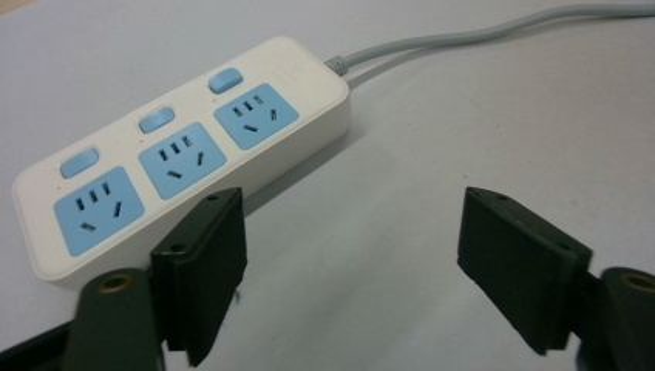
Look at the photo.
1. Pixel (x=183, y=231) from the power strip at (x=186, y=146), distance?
Close to 103 millimeters.
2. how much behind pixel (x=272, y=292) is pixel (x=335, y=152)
39 millimeters behind.
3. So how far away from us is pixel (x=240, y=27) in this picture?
It's 262 millimeters away.
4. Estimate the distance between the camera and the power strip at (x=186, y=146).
Depth: 165 millimeters.
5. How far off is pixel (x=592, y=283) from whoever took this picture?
That's 66 millimeters.
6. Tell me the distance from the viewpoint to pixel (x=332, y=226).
I'd say 171 millimeters.
